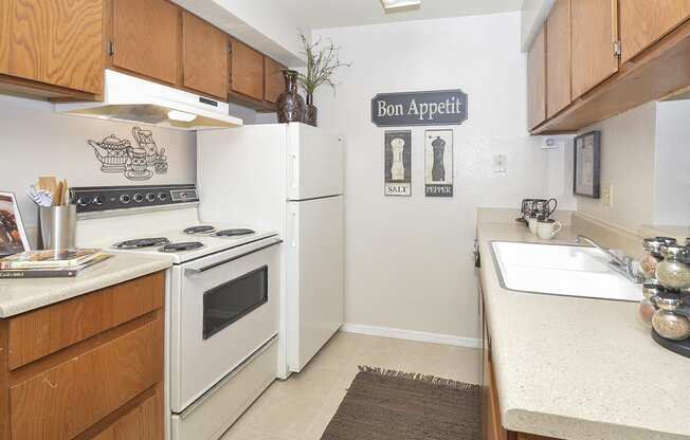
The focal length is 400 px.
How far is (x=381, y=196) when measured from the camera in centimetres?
313

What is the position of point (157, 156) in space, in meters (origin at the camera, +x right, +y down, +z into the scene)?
(-1.11, -0.38, 2.36)

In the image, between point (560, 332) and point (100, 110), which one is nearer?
point (560, 332)

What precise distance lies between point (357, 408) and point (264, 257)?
0.96 metres

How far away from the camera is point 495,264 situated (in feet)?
4.76

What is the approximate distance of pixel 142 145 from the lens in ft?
7.38

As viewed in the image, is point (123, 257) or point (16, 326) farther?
point (123, 257)

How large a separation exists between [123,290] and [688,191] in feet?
6.65

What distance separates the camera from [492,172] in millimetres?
2893

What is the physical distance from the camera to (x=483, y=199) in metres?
2.92

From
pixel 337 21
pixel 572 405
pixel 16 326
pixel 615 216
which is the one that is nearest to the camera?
pixel 572 405

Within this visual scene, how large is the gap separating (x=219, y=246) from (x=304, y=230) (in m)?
0.68

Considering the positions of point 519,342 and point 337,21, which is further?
point 337,21

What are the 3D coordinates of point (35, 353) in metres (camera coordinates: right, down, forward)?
(-0.84, 0.36, 1.09)

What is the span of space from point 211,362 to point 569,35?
2065 millimetres

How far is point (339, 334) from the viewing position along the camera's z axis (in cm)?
318

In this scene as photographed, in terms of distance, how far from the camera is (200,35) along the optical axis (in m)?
2.17

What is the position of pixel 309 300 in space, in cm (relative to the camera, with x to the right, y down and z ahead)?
(-22, 51, 252)

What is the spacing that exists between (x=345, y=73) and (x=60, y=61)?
2.08 m

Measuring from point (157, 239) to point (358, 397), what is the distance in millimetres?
1378

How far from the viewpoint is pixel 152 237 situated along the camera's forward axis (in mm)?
2115

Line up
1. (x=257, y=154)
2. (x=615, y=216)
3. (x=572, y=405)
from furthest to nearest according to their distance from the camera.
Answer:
(x=257, y=154), (x=615, y=216), (x=572, y=405)

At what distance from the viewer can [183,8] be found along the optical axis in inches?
81.4
